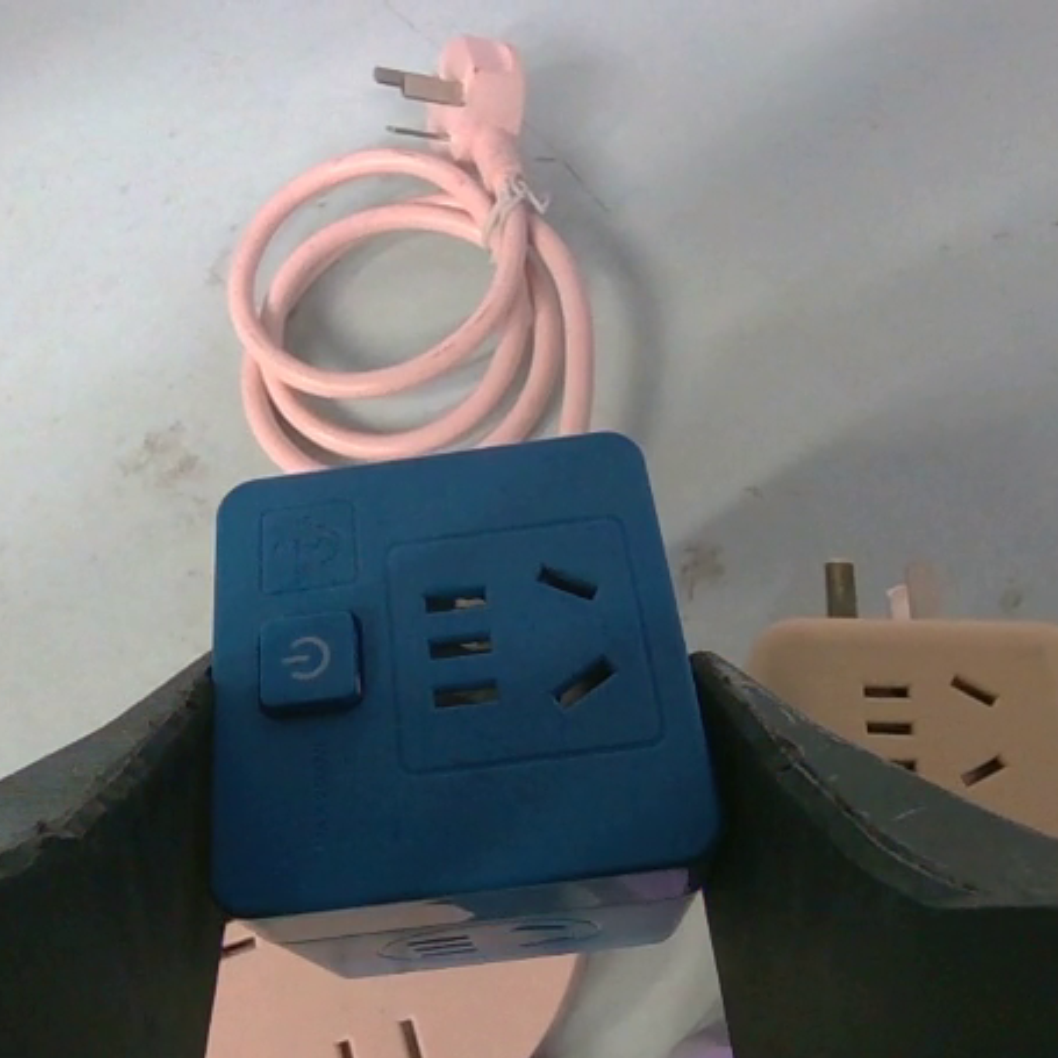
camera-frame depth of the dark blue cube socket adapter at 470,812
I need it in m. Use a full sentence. The z-distance from the camera to the dark blue cube socket adapter at 470,812 is 0.11 metres.
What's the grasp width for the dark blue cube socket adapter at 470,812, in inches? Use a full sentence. The true width of the dark blue cube socket adapter at 470,812 is 2 inches.
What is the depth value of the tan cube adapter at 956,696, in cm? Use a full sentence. The tan cube adapter at 956,696 lies at roughly 17 centimetres from the camera.
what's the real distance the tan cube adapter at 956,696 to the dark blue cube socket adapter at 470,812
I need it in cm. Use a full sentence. Measured in 3D, the distance from the tan cube adapter at 956,696 to the dark blue cube socket adapter at 470,812 is 10 centimetres.
